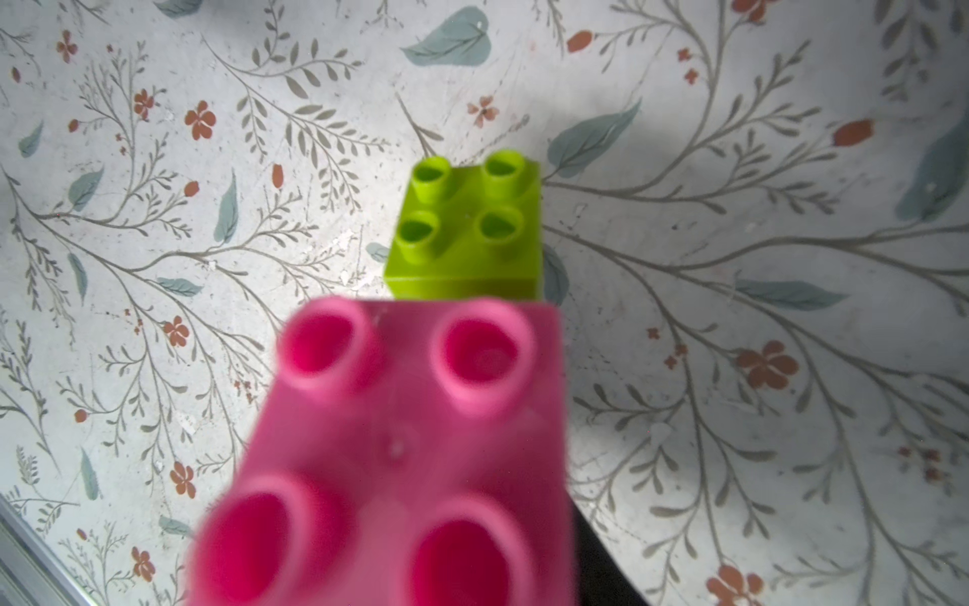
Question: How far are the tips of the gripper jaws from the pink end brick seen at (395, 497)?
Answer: ~6.0 cm.

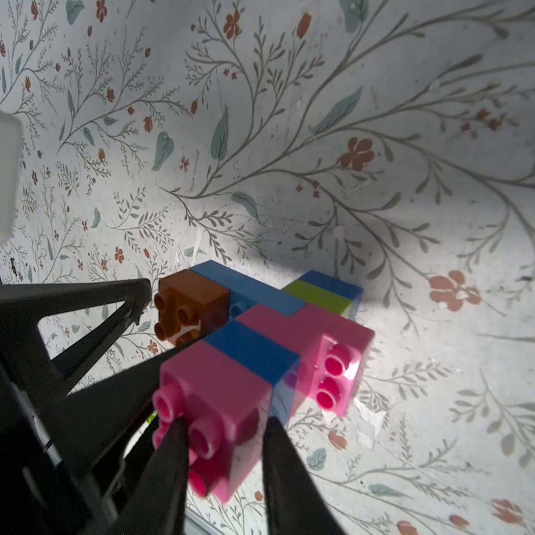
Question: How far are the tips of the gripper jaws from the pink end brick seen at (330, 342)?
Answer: ~5.0 cm.

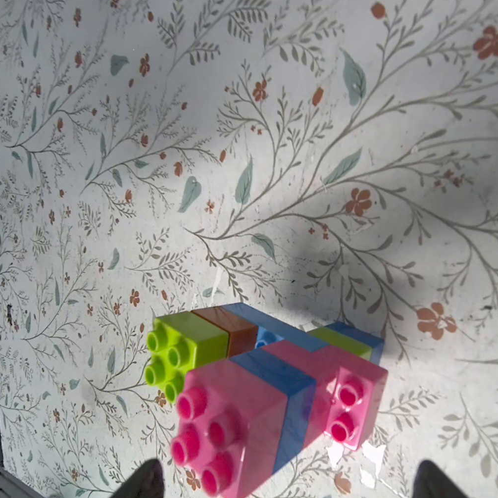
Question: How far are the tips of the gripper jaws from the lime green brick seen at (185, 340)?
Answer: ~7.8 cm.

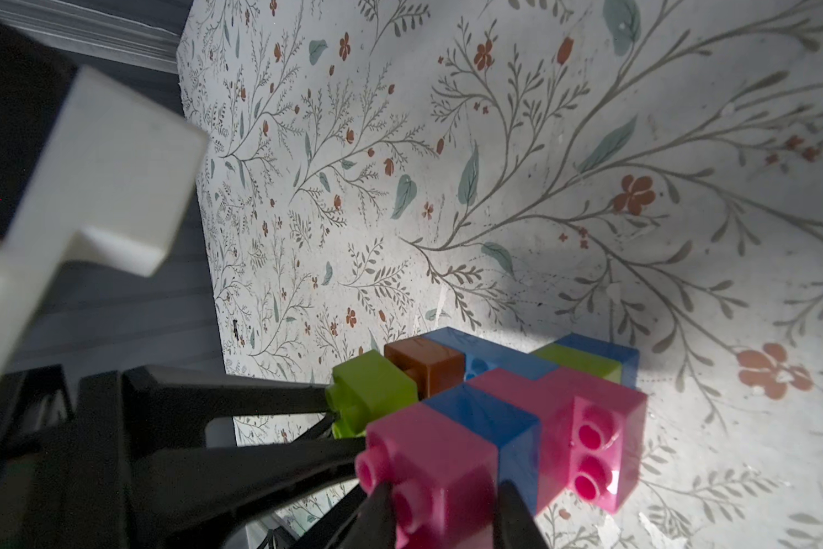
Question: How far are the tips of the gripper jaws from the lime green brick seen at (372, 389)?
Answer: ~5.1 cm.

